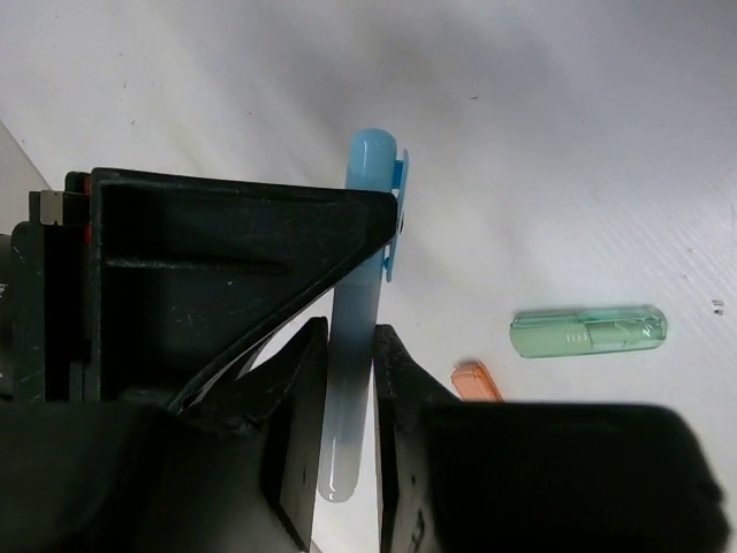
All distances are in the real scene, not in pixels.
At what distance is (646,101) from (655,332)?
117mm

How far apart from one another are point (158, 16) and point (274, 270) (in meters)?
0.367

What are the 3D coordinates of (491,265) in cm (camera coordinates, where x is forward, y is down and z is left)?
(28.8, -1.0, -7.8)

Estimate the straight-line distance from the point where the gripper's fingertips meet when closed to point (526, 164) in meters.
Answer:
0.159

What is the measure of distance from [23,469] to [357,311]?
4.06 inches

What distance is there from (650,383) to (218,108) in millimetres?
375

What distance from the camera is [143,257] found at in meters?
0.123

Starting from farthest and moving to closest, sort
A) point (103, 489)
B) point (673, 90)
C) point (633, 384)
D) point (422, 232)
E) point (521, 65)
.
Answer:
point (422, 232), point (633, 384), point (521, 65), point (673, 90), point (103, 489)

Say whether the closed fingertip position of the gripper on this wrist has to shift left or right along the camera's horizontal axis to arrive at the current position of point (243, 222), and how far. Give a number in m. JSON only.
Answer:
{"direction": "left", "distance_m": 0.029}

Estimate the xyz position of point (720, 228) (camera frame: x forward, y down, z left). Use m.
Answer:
(0.209, -0.024, -0.164)

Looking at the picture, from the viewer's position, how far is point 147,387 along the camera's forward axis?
0.127 metres

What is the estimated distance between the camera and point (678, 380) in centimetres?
24.8

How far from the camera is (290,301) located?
127 mm

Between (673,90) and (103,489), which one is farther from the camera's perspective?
(673,90)

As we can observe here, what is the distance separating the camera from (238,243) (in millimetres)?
126

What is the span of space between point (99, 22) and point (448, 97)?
1.238ft

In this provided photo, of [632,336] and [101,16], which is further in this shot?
[101,16]

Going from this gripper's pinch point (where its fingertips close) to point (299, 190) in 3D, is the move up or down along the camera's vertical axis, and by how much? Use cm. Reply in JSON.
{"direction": "up", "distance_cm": 4.1}

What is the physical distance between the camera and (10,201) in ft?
2.150

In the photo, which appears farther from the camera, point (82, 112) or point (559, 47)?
point (82, 112)

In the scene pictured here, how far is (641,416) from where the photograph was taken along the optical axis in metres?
0.035

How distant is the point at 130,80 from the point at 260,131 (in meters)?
0.183

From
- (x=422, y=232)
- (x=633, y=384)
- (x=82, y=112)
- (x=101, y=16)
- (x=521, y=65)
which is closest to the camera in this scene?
(x=521, y=65)

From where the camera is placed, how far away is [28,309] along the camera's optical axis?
120mm

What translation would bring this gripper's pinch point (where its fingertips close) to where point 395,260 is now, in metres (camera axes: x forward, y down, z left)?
(0.185, -0.031, -0.026)

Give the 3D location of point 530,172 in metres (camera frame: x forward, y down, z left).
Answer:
(0.250, -0.060, -0.090)

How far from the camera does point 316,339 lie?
124mm
